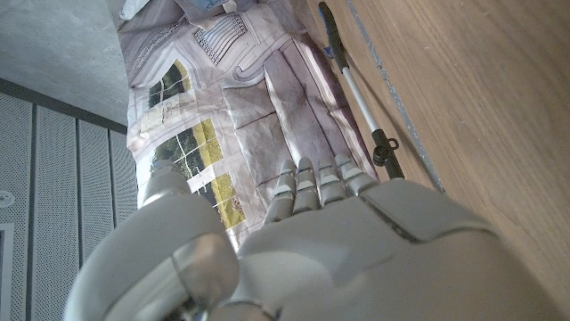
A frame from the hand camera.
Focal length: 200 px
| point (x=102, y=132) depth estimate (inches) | 56.4 |
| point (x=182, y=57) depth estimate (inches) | 31.5 |
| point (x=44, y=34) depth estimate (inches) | 35.5 |
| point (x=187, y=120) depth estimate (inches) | 26.6 |
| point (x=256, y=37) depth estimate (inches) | 27.1 |
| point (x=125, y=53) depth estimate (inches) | 36.0 |
